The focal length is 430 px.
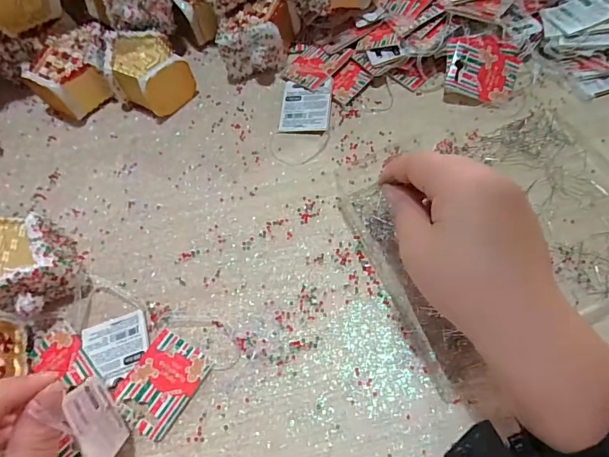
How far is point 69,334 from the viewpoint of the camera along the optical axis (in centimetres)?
32.1

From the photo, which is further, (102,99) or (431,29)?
(102,99)

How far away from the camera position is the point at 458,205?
20.9 cm

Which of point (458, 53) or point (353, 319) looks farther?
point (458, 53)

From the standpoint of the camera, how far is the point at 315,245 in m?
0.336

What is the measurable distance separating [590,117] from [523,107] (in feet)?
0.183

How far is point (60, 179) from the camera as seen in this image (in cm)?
39.8

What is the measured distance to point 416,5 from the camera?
0.381 meters

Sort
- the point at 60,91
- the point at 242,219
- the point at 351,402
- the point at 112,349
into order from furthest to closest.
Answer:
the point at 60,91, the point at 242,219, the point at 112,349, the point at 351,402

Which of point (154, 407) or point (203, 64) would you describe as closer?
point (154, 407)

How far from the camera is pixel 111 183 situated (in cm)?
38.8

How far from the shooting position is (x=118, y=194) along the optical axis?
1.255 feet

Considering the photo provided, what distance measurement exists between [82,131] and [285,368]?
299mm

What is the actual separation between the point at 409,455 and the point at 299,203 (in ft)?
0.651

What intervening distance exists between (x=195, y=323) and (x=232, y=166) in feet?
0.454

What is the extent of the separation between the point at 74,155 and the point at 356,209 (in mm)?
264

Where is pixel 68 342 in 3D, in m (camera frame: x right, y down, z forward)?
(-0.166, 0.081, 0.319)

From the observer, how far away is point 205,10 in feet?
1.404

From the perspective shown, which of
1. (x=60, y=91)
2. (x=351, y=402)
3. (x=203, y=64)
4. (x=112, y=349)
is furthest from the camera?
(x=203, y=64)

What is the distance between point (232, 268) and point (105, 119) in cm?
21.1

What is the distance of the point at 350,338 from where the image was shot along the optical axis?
11.81 inches

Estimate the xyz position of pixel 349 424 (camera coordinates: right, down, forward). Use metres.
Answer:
(0.030, 0.125, 0.275)

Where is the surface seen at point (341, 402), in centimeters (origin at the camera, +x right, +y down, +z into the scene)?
(2.5, 11.4, 28.2)
